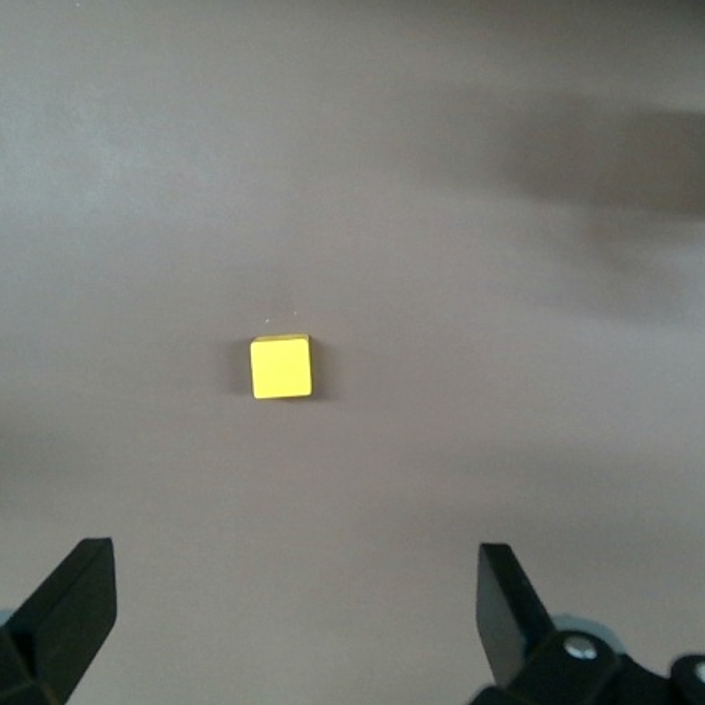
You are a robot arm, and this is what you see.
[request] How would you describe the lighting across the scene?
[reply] The lighting is soft and somewhat uneven, with a darker shadowed area towards the upper right.
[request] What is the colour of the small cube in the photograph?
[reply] Yellow
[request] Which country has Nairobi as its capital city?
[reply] Kenya
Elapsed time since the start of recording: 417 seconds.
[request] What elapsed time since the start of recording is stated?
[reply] The stated elapsed time is 417 seconds.
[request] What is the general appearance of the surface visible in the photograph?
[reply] A plain, smooth, greyish surface
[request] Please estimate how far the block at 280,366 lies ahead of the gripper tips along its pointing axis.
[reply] 373 mm
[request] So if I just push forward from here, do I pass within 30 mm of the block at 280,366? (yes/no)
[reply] No
